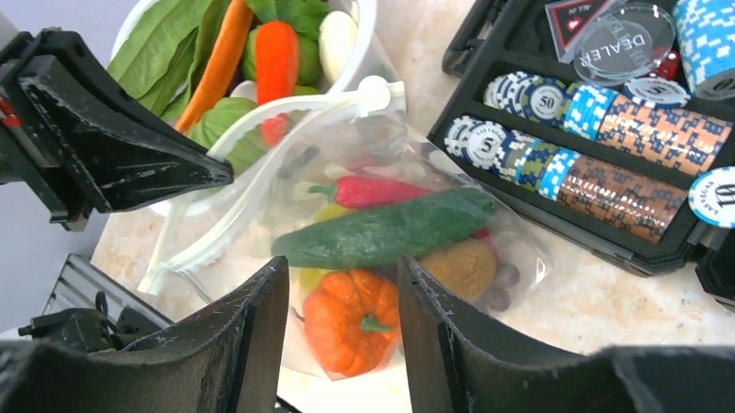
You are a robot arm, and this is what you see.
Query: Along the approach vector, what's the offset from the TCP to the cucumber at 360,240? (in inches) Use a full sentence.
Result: Along where the gripper points, the separation between its tips and the cucumber at 360,240 is 3.7 in.
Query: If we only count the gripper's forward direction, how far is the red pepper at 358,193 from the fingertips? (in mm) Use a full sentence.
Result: Along the tool axis, the red pepper at 358,193 sits beyond the tool tip by 123 mm.
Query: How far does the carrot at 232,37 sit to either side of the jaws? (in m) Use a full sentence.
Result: The horizontal offset in the image from the tool tip to the carrot at 232,37 is 0.129 m to the left.
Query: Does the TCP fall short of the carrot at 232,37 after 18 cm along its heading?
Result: Yep
